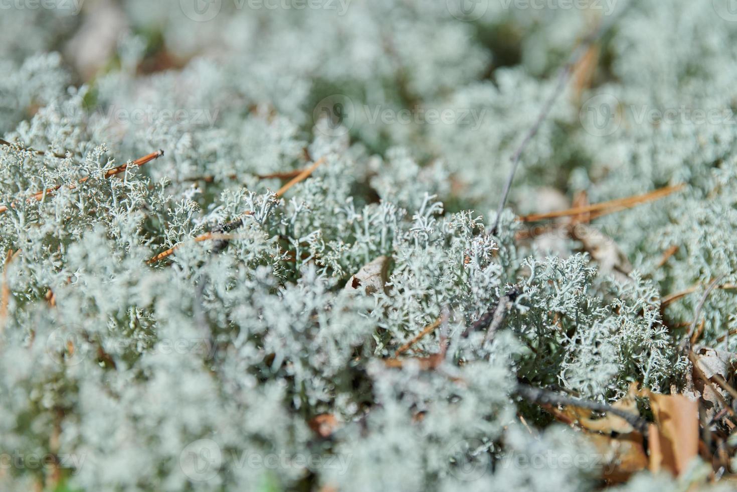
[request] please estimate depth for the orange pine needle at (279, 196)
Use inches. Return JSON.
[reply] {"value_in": 7.0}
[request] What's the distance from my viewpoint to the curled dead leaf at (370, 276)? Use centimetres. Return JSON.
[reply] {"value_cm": 16.8}
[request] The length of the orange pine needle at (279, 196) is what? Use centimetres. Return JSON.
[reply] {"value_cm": 4.7}
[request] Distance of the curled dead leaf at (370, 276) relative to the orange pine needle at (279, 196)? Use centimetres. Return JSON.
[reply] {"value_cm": 2.8}
